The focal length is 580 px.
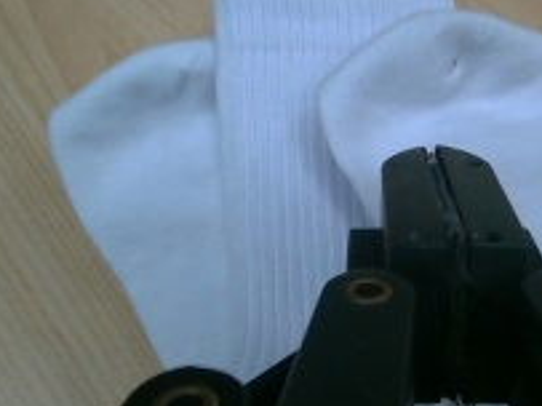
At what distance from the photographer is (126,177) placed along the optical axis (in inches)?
6.58

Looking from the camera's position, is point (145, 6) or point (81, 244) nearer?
point (81, 244)

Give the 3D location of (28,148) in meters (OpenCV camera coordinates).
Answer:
(-0.070, -0.017, 0.185)

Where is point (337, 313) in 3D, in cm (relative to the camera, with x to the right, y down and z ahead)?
(0.8, 1.3, 7.0)

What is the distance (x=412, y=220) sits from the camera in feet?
0.278

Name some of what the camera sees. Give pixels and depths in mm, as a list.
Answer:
- ribbed cuff (276, 110): 161 mm

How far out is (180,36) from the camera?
0.610 ft

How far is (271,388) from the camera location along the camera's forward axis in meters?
0.068

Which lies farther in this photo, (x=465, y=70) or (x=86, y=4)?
(x=86, y=4)

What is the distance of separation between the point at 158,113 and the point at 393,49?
6.9 cm

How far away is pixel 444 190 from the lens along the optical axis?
9.4 centimetres

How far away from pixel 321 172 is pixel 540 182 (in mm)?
56

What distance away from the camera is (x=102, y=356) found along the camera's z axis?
0.158m

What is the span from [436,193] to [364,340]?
0.035 m

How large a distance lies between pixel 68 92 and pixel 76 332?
0.239 ft

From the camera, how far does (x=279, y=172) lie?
0.152m

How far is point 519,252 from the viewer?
75 mm

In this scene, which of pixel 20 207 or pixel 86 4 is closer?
pixel 20 207
